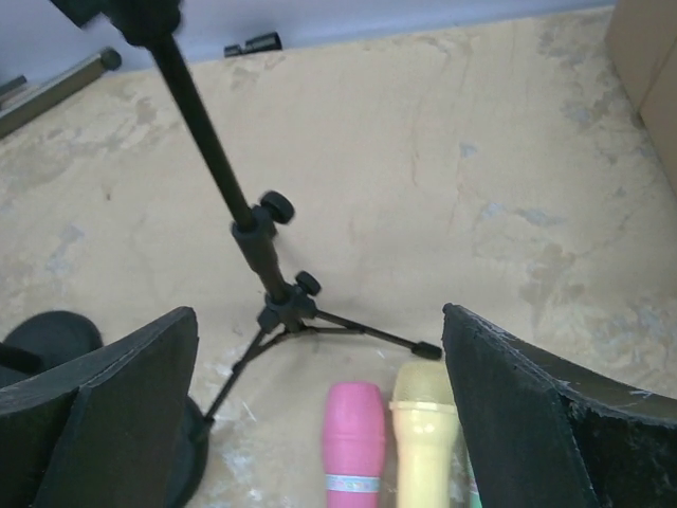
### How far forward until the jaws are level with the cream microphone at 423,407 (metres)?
0.052 metres

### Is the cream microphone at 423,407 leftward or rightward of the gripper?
right

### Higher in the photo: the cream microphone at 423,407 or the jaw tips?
the jaw tips

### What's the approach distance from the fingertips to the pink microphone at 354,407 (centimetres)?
5.9 centimetres

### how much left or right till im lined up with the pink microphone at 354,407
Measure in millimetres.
right by 24 millimetres

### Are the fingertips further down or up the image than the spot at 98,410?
up

